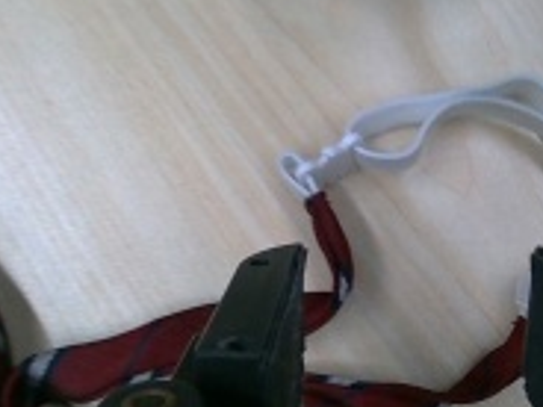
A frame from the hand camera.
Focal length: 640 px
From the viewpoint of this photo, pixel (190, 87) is 16.5 centimetres away.
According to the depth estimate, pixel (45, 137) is 16.8 centimetres from the camera.
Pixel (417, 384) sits 14.9 centimetres from the camera.
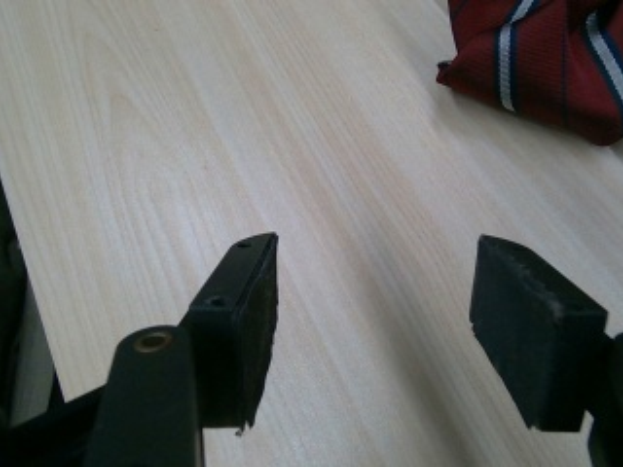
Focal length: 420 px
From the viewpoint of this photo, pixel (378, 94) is 17.5 centimetres away.
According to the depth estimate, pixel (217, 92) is 19.4 centimetres from the camera.
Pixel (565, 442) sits 12.7 centimetres from the camera.
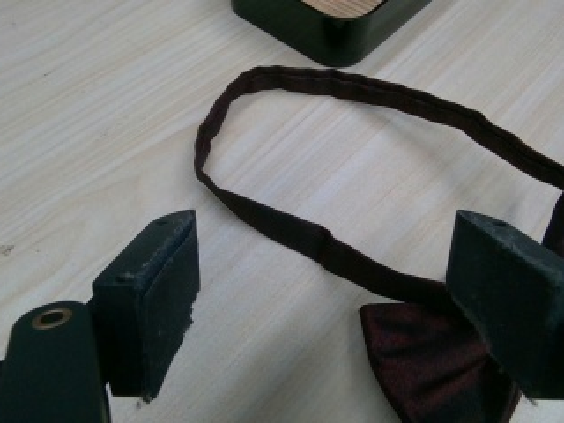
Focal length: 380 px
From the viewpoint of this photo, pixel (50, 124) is 19.3 centimetres away.
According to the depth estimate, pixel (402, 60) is 21.6 centimetres from the camera.
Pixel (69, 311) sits 6.8 centimetres from the camera.
